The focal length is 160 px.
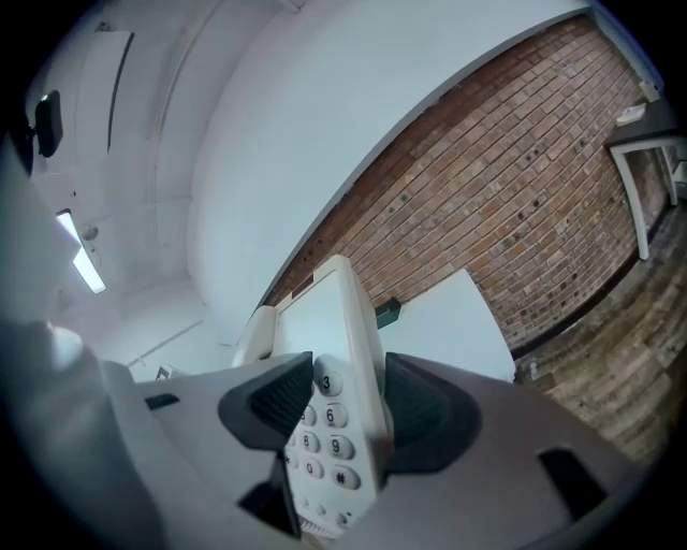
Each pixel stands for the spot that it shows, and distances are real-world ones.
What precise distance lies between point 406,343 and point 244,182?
1374 mm

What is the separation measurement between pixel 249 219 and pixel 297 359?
4.051ft

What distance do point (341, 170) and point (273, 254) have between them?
27.39 inches

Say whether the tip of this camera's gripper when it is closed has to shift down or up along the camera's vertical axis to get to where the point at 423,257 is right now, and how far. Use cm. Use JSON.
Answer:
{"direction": "up", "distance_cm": 13.8}

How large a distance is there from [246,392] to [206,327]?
129.34 inches

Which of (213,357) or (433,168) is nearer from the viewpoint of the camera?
(433,168)

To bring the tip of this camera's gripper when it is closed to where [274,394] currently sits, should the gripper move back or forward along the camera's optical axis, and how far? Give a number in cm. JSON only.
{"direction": "back", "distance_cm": 4.7}

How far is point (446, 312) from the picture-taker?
1.872 ft

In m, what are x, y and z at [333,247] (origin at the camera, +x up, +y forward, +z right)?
(0.163, 0.996, -0.075)

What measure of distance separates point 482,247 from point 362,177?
69.1 centimetres

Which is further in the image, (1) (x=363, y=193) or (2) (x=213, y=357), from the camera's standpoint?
(2) (x=213, y=357)

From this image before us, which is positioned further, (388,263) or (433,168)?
(388,263)

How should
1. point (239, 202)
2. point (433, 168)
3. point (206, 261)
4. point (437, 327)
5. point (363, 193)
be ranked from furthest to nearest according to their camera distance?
point (206, 261) > point (239, 202) > point (363, 193) > point (433, 168) > point (437, 327)

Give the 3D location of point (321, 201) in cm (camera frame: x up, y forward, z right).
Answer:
(36.1, 76.4, -11.9)

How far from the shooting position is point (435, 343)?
19.24 inches

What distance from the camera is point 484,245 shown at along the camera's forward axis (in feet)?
2.04

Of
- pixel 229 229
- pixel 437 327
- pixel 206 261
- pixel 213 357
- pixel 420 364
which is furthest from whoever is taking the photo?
pixel 213 357

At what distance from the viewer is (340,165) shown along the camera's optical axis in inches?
25.96

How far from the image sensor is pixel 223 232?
125.5 cm

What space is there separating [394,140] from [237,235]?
127.5 cm

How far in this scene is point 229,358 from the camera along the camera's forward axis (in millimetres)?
2189

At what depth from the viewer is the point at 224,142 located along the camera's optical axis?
0.91 meters

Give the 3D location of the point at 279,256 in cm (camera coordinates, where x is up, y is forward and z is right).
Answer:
(11.7, 102.7, -43.6)

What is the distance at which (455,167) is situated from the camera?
1.869 ft

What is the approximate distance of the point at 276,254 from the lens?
3.389ft

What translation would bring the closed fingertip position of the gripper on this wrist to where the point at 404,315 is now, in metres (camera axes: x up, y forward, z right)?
(-0.163, 0.698, 0.313)

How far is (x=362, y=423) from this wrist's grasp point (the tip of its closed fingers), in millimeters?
49
